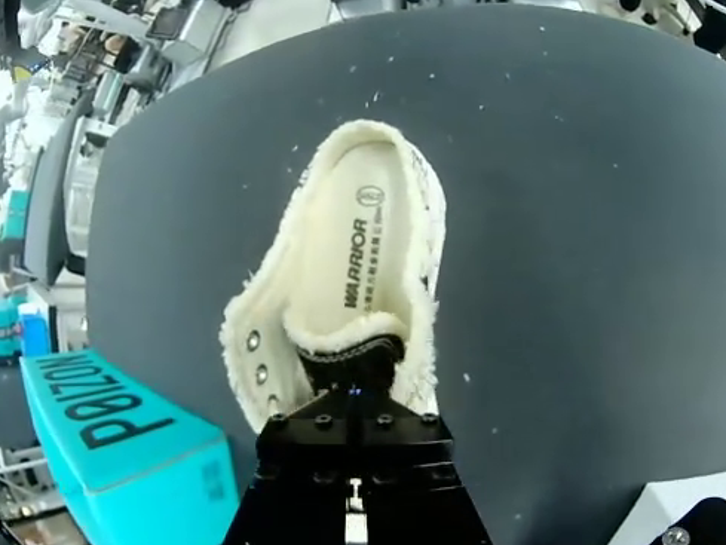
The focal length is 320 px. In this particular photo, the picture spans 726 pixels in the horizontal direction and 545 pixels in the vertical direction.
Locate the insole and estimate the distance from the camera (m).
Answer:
(367,245), 0.171 m

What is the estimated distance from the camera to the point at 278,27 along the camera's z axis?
122.4cm

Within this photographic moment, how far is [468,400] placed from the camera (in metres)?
0.175

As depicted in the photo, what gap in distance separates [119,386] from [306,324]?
12.94 inches

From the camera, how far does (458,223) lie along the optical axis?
0.182m

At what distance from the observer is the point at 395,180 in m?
0.163

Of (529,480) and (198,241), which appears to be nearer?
(529,480)

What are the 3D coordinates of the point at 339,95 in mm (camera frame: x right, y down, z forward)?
(-17, -137, 215)

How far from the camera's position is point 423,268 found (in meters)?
0.113

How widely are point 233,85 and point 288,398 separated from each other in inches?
11.86

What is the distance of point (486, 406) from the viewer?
0.560ft

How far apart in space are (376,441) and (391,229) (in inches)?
4.60

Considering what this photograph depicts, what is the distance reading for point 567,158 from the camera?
0.155 m

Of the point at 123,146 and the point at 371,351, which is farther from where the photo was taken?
the point at 123,146

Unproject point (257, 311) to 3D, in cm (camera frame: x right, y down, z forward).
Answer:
(-4.5, 1.6, 12.9)

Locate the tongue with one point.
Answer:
(331,339)

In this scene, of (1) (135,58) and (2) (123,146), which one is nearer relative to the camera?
(2) (123,146)

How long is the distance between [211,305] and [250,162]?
130mm

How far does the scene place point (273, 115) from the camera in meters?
0.239
